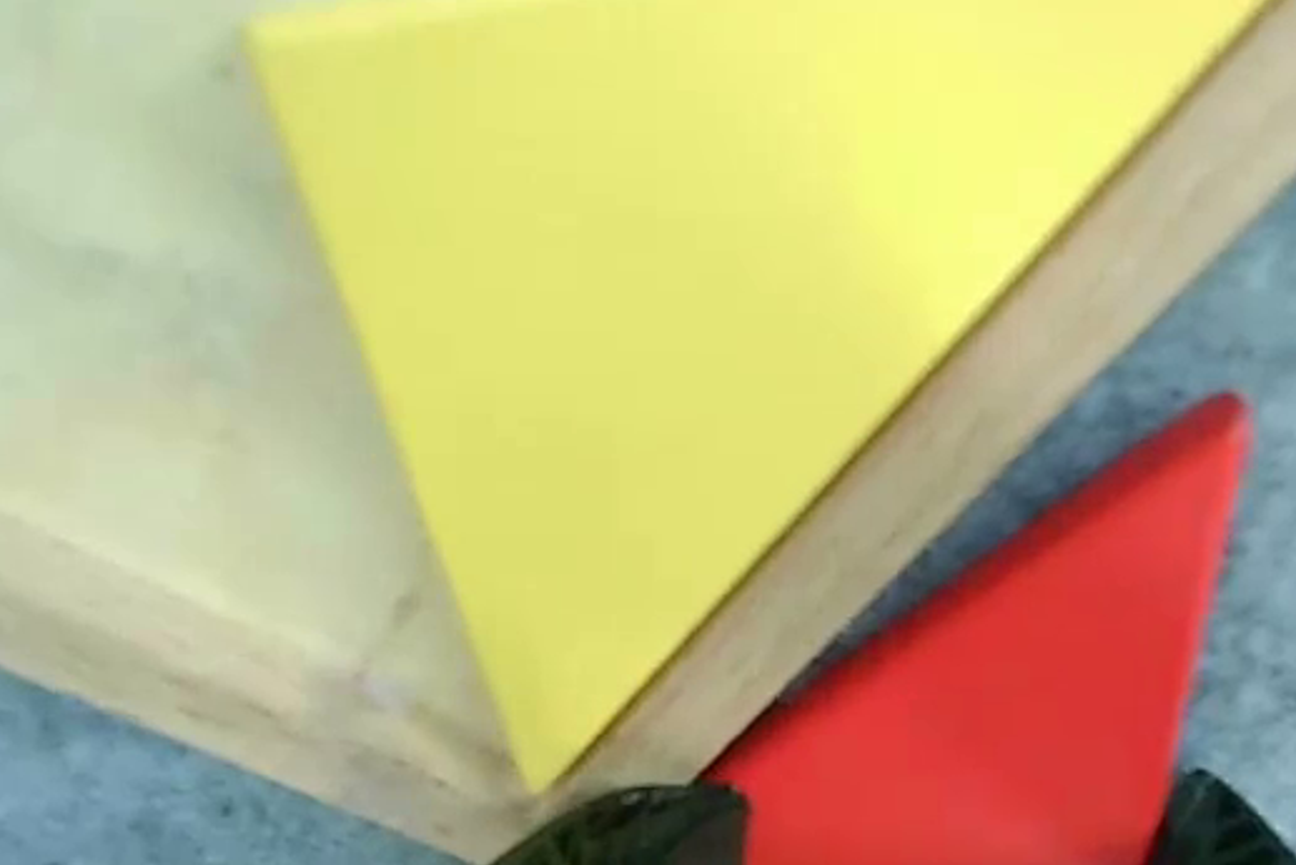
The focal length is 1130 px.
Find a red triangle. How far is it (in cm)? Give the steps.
Position in the image: (956, 798)
Opposite edges: (804, 701), (1167, 789)
Span in the image = √((1167 − 804)² + (789 − 701)²) = 374 px
True span ≈ 3.7 cm
Distance = focal length × true span ÷ span in the image = 1130 × 3.7 ÷ 374 = 11.2 cm
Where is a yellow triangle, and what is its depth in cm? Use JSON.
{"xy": [600, 362], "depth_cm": 9.9}
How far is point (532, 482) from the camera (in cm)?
10.4
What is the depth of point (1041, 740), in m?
0.112
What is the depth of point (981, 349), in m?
0.098
